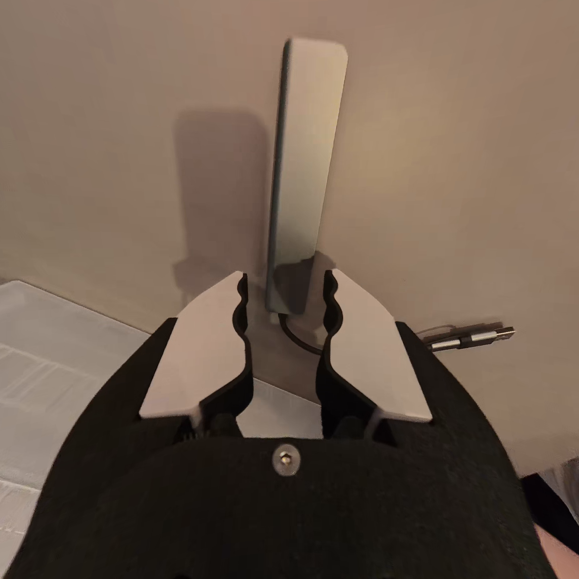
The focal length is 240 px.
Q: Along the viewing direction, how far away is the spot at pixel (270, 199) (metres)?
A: about 0.139 m
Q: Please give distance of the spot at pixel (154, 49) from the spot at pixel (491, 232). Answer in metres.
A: about 0.198 m
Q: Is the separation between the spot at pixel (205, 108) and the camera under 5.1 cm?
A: no
